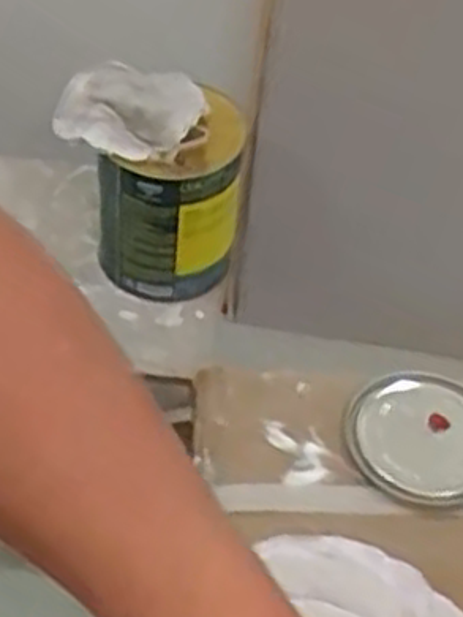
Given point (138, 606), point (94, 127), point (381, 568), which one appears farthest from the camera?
point (94, 127)

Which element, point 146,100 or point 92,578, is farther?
point 146,100

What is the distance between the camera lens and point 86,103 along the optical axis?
3.707 feet

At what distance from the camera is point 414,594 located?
0.590 metres

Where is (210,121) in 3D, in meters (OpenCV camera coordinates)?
(-0.023, -0.206, 1.121)

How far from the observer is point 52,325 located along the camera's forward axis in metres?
0.382

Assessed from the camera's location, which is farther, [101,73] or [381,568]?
[101,73]

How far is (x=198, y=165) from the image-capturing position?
109.5 centimetres

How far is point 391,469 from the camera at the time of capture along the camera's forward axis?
0.645 meters

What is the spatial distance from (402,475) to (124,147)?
557 millimetres

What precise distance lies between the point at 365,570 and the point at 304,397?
0.411ft

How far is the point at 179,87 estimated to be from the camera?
1141 mm

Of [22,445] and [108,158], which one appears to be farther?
[108,158]

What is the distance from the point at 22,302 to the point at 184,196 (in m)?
0.717

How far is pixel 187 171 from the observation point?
1.081m

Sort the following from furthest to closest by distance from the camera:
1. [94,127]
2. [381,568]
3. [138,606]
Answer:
[94,127]
[381,568]
[138,606]

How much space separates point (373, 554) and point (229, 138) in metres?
0.606

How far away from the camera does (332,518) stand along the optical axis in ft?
2.080

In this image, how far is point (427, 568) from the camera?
23.91 inches

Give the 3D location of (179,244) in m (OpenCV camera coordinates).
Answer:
(-0.057, -0.070, 1.122)

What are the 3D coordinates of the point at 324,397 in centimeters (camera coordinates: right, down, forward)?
(6.0, 5.7, 68.6)

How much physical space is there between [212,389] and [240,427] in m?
0.032
